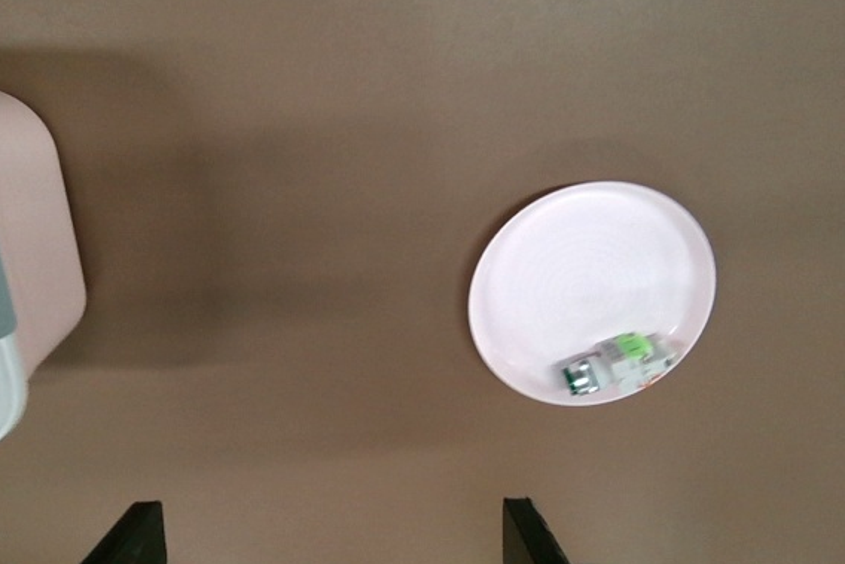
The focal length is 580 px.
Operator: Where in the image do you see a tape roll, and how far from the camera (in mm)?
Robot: I don't see any tape roll in this image.
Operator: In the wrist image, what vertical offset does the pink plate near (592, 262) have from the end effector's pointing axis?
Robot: up 57 millimetres
